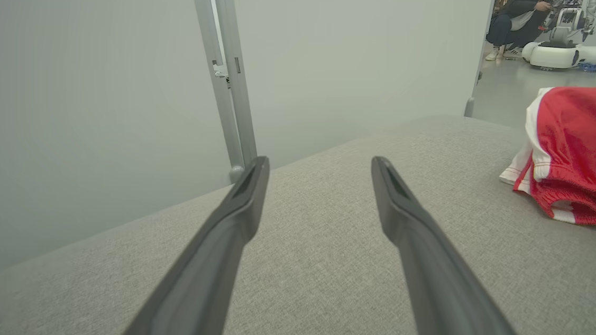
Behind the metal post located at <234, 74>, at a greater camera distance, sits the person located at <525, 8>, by 200.8 centimetres.
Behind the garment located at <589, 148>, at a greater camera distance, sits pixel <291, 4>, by 32.7 centimetres.
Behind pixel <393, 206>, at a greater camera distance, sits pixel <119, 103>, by 40.2 centimetres.
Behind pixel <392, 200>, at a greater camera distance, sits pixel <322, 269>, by 14.2 centimetres.
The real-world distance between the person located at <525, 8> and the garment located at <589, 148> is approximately 369.5 centimetres.
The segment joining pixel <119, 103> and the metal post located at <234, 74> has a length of 23.3 centimetres.
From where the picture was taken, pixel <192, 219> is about 31.4 centimetres away.
